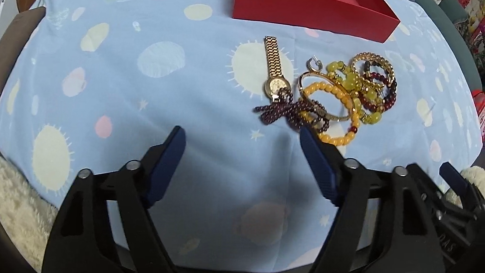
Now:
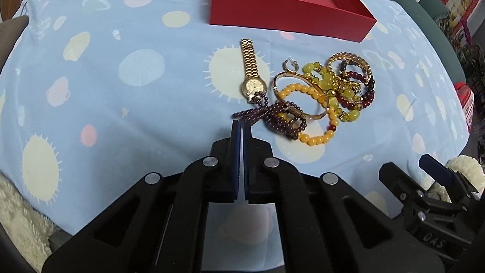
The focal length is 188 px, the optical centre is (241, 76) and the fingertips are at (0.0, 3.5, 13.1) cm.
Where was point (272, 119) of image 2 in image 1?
[295, 117]
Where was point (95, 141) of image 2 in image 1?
[111, 133]
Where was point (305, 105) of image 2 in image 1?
[329, 105]
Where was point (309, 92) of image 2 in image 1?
[333, 91]
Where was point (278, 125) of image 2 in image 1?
[300, 123]
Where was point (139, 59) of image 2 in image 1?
[159, 51]
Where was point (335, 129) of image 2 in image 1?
[356, 131]
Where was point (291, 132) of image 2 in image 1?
[313, 132]
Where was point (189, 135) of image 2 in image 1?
[208, 130]
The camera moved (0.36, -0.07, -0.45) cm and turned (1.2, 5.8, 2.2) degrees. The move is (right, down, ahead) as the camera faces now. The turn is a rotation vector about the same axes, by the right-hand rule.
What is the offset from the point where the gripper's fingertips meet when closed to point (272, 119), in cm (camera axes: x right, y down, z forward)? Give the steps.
Same point in image 1: (295, 117)
Lens distortion: small
Without the rotation = (295, 117) rotated by (-1.2, -5.8, -2.2) degrees = (277, 118)
Parallax in x = 277 - 272 = 5 px, too small to triangulate
Depth ≈ 15.1 cm
Right of the camera = (x - centre x) × depth / focal length = (272 - 241) × 15.1 / 188 = 2.5 cm
Down from the camera = (y - centre y) × depth / focal length = (119 - 76) × 15.1 / 188 = 3.5 cm
From the fingertips = (right, down, depth) - fingertips = (2.5, 3.5, 15.1) - (0.0, 3.5, 13.1) = (2.5, 0.0, 2.0) cm
Would the fingertips close on that exact spot? no
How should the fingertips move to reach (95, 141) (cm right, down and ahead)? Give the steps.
Same point in image 1: (111, 133)
Lens distortion: too large to triangulate
Depth ≈ 11.2 cm
Right of the camera ≈ -11.8 cm
Down from the camera ≈ 5.3 cm
From the fingertips = (right, down, depth) - fingertips = (-11.8, 5.3, 11.2) - (0.0, 3.5, 13.1) = (-11.8, 1.8, -1.9) cm
Would the fingertips close on that exact spot? no
